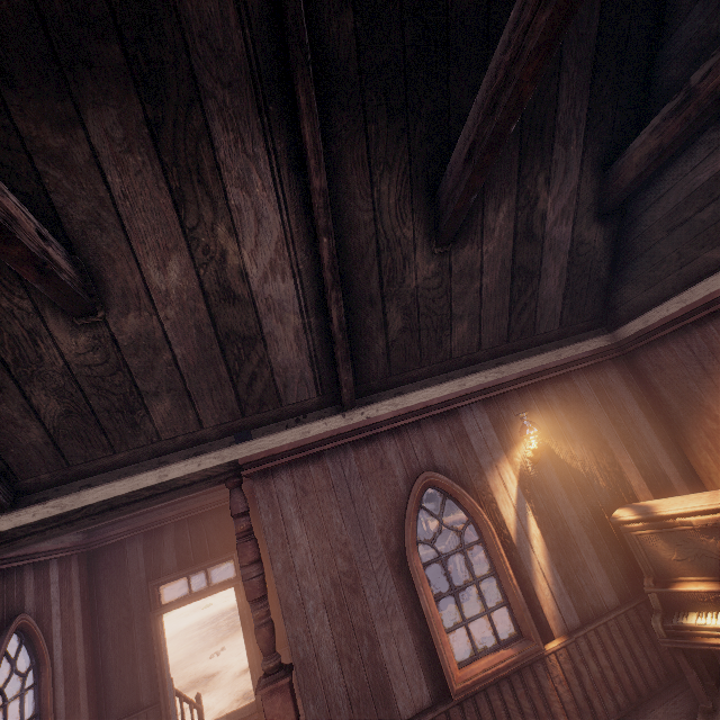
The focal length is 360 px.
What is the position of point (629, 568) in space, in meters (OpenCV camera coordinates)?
(3.46, 2.68, 4.62)

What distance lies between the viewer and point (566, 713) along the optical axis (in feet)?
12.9

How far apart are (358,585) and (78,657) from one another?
232 inches

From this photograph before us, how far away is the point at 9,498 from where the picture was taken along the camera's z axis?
3.95 m

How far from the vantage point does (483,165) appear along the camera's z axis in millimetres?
3441

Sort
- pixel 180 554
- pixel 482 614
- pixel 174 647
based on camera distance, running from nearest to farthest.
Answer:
pixel 482 614
pixel 180 554
pixel 174 647

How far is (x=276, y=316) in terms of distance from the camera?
4.23 metres

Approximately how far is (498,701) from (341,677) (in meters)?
1.73

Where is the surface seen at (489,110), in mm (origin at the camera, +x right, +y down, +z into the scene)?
(1110, -2128, 3074)

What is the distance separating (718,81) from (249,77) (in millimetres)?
4619

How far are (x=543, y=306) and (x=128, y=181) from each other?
546 cm

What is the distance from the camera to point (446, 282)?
15.7 feet

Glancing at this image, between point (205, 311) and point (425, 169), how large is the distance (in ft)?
9.71

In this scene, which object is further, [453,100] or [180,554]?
[180,554]

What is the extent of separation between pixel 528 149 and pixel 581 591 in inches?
216

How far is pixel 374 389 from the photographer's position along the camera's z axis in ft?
16.7

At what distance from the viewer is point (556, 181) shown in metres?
4.73

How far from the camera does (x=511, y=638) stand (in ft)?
13.7

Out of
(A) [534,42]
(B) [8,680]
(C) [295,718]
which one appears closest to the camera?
(A) [534,42]

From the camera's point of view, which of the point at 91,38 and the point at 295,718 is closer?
the point at 91,38

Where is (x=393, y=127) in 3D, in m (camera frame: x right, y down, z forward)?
(0.35, -2.48, 3.85)

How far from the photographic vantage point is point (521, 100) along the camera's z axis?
9.51ft

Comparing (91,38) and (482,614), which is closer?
(91,38)
